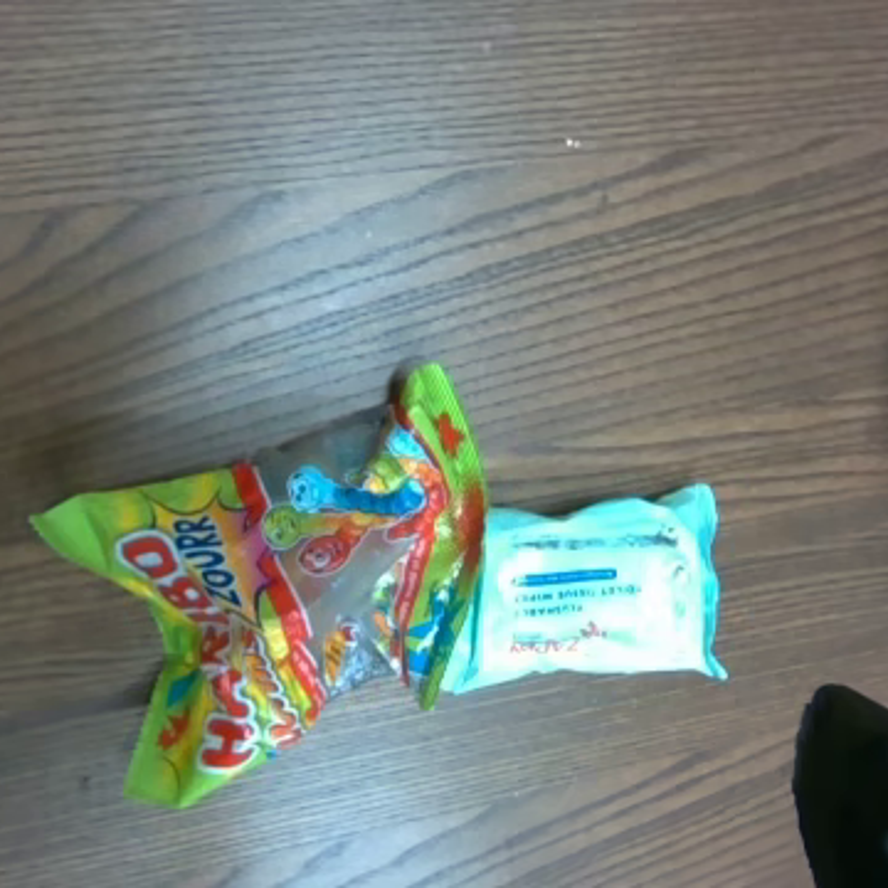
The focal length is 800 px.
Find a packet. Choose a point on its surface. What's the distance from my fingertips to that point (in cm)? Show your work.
Where the fingertips would meet: at (356, 730), depth ≈ 9.5 cm
Packet: at (598, 590), depth ≈ 33.3 cm
Forward = object depth − fingertip depth = 33.3 − 9.5 = 23.8 cm
Right of the fingertips ≈ 9.8 cm
Down from the fingertips ≈ 2.6 cm
Distance = √(forward² + right² + down²) = √(23.8² + 9.8² + 2.6²) = 25.9 cm
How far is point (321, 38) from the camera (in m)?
0.314
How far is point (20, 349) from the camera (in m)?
0.307
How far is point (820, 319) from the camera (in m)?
0.372
